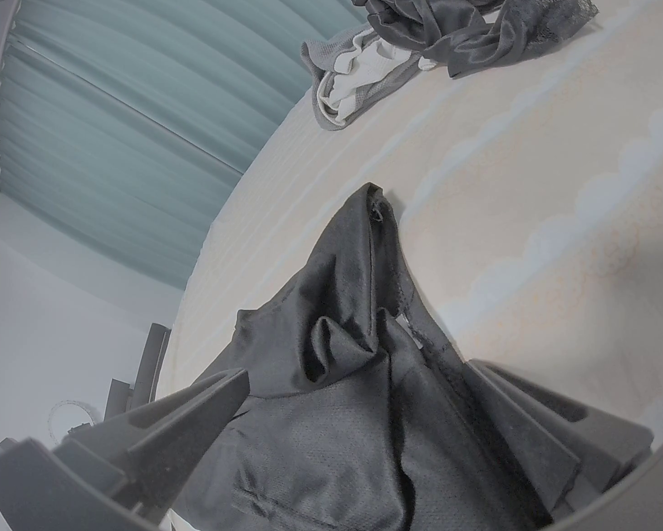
Q1. Quick one: the surface at (418, 421) nearer the lens than the surface at (424, 93)? Return a boolean.
A1. true

Q2. Give the 3D distance separating the surface at (281, 419) and the surface at (543, 216).
A2. 17.3 cm

Q3. At what distance from the camera does the surface at (489, 394) appear?
A3. 6.1 cm

Q4. I want to know how far the surface at (543, 216) is from the camera.
A4. 7.3 cm

